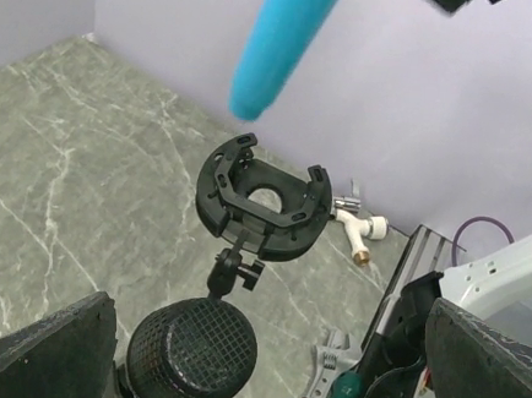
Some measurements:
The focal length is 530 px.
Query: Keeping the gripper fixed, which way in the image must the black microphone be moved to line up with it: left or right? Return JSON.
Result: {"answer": "right"}
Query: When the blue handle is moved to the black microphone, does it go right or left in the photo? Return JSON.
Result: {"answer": "left"}
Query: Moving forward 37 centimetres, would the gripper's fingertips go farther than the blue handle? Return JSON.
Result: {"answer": true}
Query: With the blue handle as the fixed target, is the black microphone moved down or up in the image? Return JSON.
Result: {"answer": "up"}
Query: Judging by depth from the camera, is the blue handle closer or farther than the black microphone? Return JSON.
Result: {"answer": "farther"}
